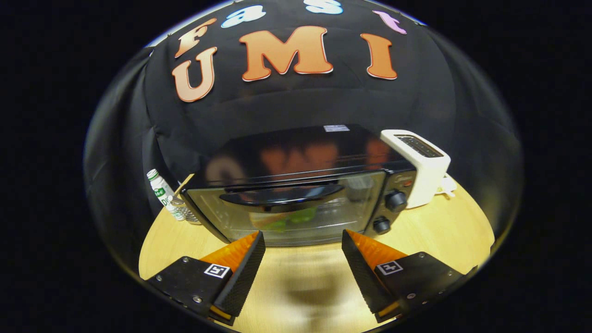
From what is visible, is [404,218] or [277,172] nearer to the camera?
[277,172]

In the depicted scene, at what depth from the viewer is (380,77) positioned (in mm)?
418

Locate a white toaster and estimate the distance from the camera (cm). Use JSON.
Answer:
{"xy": [423, 162], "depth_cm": 22.3}

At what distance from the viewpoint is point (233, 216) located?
183 mm

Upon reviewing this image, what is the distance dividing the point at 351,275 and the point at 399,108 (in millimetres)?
688

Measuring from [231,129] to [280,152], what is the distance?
46.9cm

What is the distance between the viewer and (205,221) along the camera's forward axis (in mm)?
187

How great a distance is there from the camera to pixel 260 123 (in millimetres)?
545

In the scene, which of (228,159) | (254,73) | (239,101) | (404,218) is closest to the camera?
(228,159)

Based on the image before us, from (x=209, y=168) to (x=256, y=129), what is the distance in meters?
0.419

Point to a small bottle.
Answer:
[162,192]

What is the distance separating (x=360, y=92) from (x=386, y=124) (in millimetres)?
193

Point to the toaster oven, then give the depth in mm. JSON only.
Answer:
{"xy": [296, 185], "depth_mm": 145}

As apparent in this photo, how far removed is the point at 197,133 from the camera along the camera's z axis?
564 millimetres

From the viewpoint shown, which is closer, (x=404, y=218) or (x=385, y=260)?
(x=385, y=260)

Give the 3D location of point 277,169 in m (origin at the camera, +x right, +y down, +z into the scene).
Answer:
(-0.026, -0.004, 0.166)

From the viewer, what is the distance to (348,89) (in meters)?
0.463

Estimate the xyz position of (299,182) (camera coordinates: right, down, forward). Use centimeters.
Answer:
(-0.1, 1.1, 14.5)

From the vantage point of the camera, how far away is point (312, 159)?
0.584 ft

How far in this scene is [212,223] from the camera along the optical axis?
0.193 meters
